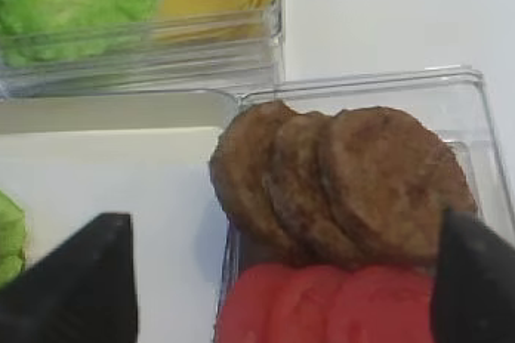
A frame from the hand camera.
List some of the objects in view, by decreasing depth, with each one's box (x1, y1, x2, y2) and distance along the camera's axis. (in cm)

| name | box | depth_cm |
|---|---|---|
| brown burger patty | [318, 106, 477, 265] | 35.9 |
| brown burger patty | [209, 101, 297, 253] | 34.8 |
| brown burger patty | [266, 112, 364, 266] | 34.2 |

